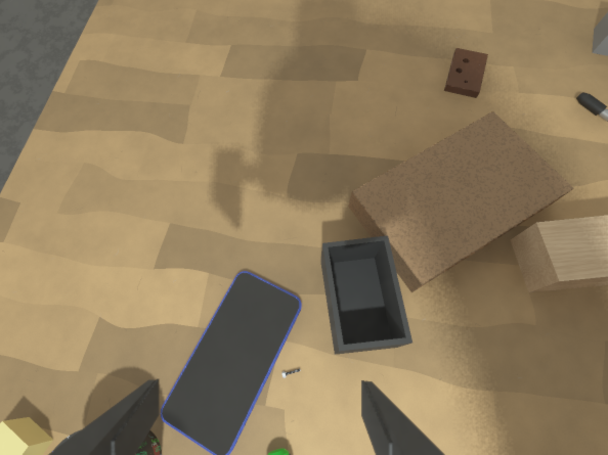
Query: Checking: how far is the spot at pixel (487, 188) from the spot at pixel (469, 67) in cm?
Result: ~19 cm
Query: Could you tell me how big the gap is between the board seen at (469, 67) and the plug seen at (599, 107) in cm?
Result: ~11 cm
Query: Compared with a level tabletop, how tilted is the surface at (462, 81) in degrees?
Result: ~1°
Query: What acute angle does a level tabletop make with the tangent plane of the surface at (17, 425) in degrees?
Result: ~90°
